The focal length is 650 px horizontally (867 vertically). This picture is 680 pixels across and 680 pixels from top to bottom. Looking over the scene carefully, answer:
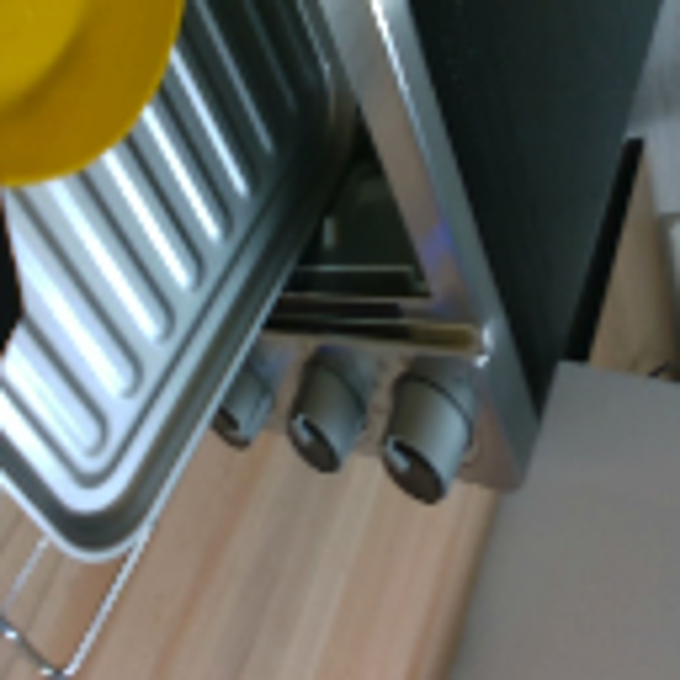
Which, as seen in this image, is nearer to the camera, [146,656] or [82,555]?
[82,555]

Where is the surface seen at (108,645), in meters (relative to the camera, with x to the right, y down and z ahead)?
(-0.118, 0.117, 0.337)

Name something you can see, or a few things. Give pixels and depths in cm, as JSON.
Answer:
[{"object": "tray", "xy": [162, 294], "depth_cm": 27.1}]

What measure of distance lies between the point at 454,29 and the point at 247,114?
0.108 metres

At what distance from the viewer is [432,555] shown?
536 millimetres

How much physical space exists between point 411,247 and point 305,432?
3.24 inches

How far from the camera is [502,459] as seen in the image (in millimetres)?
269

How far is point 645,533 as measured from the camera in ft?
1.777

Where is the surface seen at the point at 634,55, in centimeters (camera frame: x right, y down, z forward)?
(15.8, -11.3, 35.5)

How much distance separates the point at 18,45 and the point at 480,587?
471mm

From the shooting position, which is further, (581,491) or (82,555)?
(581,491)

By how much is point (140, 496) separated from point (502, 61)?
0.621 ft

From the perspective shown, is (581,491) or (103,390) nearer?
(103,390)

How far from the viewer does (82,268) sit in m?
0.249

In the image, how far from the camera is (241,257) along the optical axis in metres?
0.296

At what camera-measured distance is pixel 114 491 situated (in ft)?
0.849

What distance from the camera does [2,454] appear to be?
230mm

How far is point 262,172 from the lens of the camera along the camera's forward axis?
0.999ft
